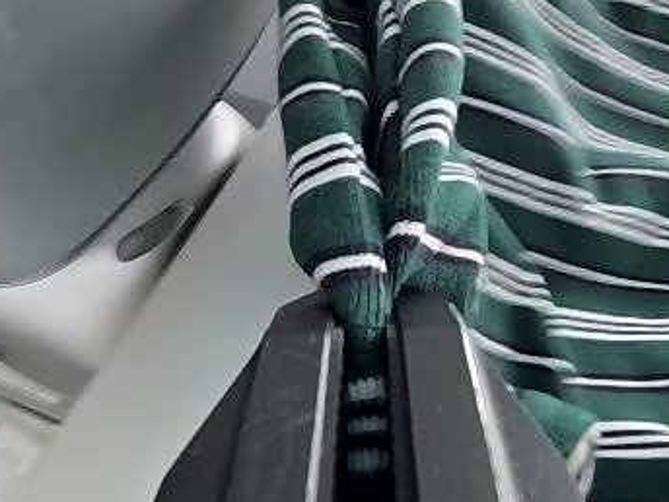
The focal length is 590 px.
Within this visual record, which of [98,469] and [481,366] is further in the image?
[98,469]

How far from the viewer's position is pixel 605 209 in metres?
0.17

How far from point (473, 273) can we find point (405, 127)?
0.03 meters

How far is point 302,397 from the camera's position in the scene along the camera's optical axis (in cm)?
6.6

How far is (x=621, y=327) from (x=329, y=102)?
0.343 feet

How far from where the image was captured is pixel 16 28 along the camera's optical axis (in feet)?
0.38

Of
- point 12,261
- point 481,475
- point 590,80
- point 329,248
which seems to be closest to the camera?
point 481,475

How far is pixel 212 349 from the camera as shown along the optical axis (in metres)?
0.17

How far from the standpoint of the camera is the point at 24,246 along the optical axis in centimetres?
14.3

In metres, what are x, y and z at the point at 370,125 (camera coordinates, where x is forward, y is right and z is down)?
(0.102, 0.006, -0.022)

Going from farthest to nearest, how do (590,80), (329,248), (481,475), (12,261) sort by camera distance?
(590,80) → (12,261) → (329,248) → (481,475)

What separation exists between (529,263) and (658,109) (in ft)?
0.31

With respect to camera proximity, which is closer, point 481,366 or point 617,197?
point 481,366

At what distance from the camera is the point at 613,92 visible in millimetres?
207

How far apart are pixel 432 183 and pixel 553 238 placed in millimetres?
89

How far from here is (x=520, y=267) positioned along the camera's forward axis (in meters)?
0.16

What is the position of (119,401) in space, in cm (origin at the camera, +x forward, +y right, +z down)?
(15.9, -5.6, 4.0)

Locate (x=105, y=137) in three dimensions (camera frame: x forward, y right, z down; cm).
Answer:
(14.3, -5.3, -2.6)

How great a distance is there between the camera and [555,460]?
0.06 m

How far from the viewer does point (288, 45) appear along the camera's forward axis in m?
0.11

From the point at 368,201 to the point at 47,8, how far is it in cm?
7.7

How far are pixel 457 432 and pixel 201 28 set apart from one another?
12.6 centimetres

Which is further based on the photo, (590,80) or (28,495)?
(590,80)
